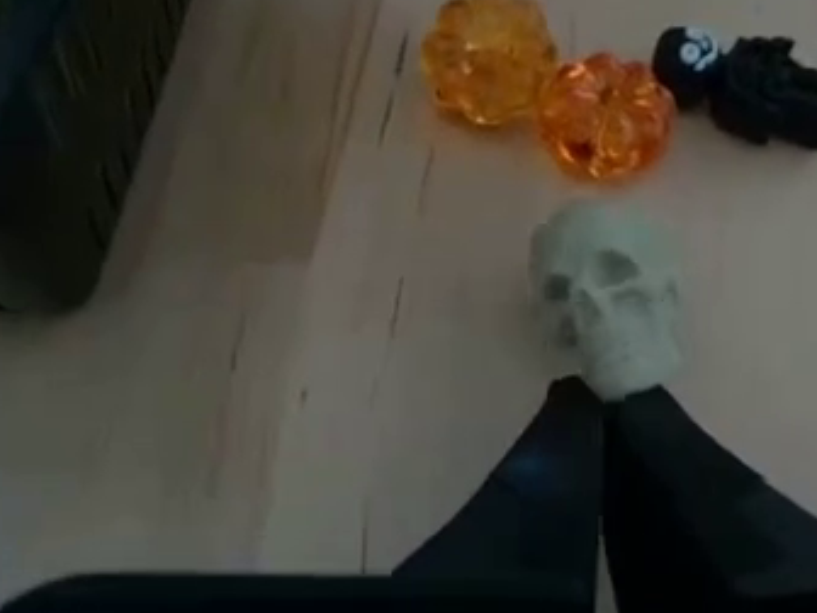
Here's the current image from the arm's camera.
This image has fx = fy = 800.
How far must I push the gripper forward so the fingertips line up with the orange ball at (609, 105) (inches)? 1.6 in
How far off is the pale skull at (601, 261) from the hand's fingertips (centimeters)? 2.1 cm
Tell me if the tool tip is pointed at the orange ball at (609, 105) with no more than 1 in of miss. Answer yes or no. No
